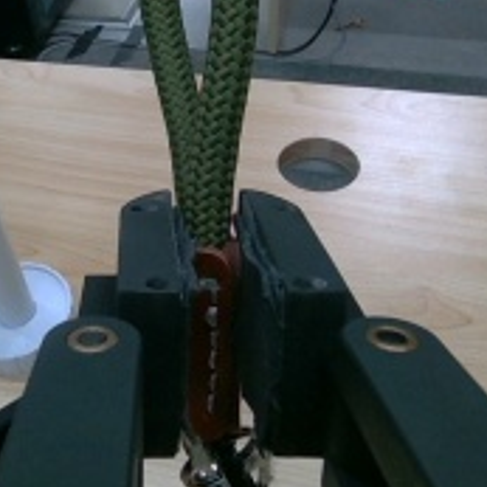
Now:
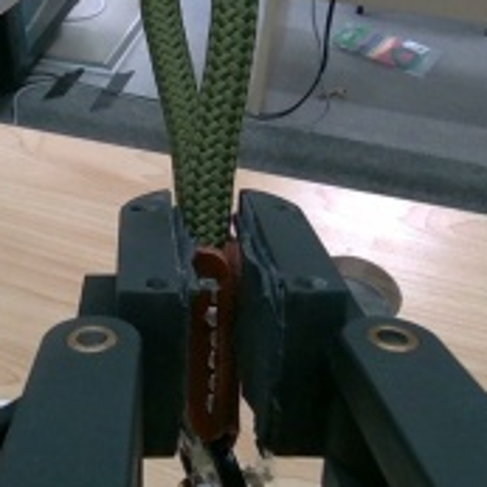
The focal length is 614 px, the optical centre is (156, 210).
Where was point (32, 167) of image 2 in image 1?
[41, 93]
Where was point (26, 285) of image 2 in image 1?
[41, 184]
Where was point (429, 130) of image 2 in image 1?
[450, 51]
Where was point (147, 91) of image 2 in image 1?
hidden
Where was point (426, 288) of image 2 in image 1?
[383, 157]
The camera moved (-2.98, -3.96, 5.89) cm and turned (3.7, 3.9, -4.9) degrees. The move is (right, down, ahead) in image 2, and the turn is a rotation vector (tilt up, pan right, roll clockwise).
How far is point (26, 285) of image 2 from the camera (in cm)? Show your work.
Same point in image 1: (41, 184)
Lens distortion: small
With the camera's turn undone = (41, 184) rotated by (-3.7, -3.9, 4.9) degrees = (-2, 212)
Shift in y = 212 - 285 = -73 px
Pixels from centre = 212 - 210 = 2 px
Depth = (focal length * move down - pixels from centre * move ahead) / shift = (614 * (-3.96) - 2 * 5.89) / (-73) = (-2431.44 - 11.78) / (-73) = -2443.22 / (-73) = 33.5 cm
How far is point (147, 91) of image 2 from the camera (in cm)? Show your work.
Same point in image 1: hidden, so can't triangulate
Estimated depth ≈ 170.4 cm
